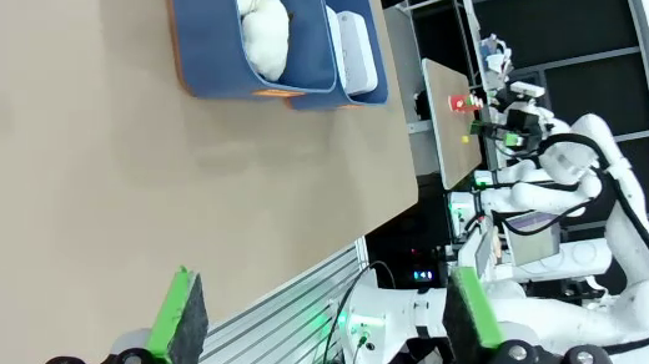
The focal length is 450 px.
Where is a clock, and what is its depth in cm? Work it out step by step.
Location: (353, 56)
Edges: (352, 13), (361, 93)
Size in the image = sqrt((361 - 352)**2 + (93 - 13)**2) = 81 px
True size ~ 13.6 cm
Depth = focal length * true size / size in the image = 450 * 13.6 / 81 = 75.6 cm
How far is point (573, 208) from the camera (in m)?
1.75
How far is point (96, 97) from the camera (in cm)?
36.9
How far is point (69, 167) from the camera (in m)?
0.34
